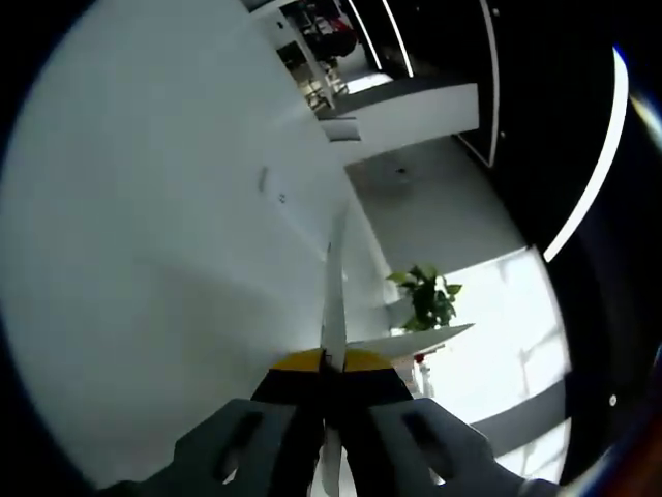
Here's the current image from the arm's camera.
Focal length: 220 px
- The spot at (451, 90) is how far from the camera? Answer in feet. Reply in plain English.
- The depth is 6.0 feet.
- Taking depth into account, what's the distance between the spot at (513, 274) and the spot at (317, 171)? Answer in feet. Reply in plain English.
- Just about 8.8 feet.
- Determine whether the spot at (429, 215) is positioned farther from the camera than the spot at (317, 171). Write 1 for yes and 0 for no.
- 1
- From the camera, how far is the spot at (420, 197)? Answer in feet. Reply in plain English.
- Close to 9.4 feet.
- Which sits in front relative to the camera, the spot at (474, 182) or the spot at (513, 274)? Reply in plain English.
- The spot at (513, 274), by the look of it.
